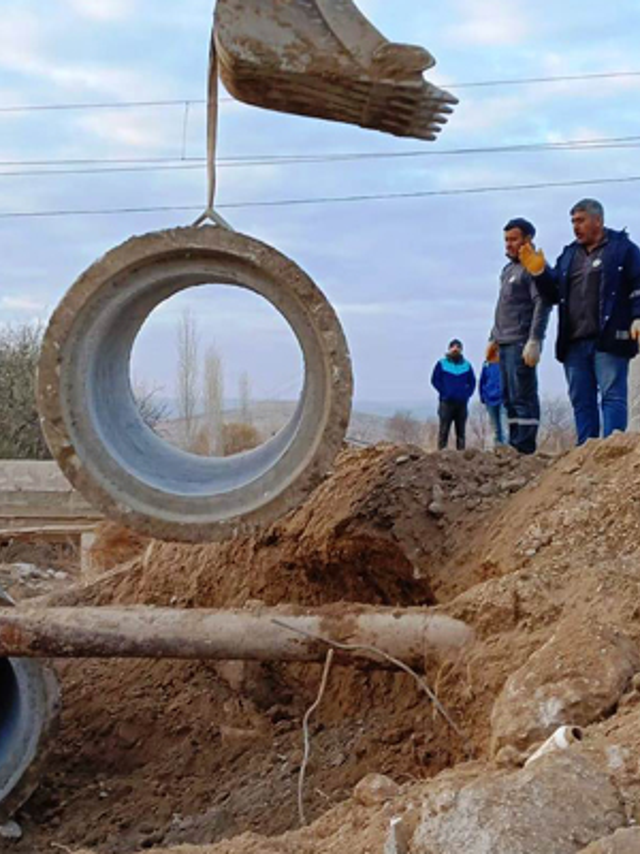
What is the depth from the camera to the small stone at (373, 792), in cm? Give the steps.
Edges: (353, 789), (400, 789)
Actual size across the line of sight ~ 12.9 cm
Size in the image = 400 - 353 = 47 px
Focal length ~ 1390 px
Distance from the camera = focal length * actual size / size in the image = 1390 * 12.9 / 47 = 381.5 cm
